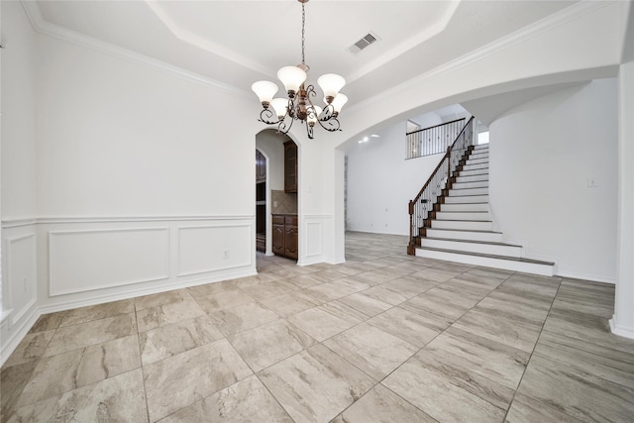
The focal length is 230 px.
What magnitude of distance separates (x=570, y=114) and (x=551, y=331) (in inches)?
142

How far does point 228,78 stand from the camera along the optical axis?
3107mm

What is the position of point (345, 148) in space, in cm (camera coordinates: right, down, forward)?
(55, -124, 447)

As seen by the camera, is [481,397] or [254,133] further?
[254,133]

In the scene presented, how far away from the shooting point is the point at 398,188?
9320mm

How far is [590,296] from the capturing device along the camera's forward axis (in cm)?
270

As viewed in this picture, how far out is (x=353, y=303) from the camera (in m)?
2.49

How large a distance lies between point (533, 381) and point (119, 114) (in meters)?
4.28

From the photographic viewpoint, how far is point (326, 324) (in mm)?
2037

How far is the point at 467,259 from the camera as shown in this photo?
436cm

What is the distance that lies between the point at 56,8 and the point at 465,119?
1006 centimetres

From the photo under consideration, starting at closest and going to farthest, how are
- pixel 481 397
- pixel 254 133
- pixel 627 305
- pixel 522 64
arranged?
1. pixel 481 397
2. pixel 627 305
3. pixel 522 64
4. pixel 254 133

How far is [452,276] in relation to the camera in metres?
3.49

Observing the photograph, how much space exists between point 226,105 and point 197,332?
2.91 metres

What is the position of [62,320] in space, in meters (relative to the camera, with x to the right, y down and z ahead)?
(-2.33, 1.00, 2.09)

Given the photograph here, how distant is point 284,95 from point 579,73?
11.0ft

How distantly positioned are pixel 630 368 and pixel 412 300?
4.76ft

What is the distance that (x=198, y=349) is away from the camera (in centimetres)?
167

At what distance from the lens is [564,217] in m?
3.65

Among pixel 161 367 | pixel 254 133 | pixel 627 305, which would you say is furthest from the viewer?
pixel 254 133

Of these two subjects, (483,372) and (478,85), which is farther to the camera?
(478,85)

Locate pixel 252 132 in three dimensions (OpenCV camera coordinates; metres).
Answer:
(-1.01, -1.23, 3.54)

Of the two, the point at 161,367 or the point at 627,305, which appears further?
the point at 627,305
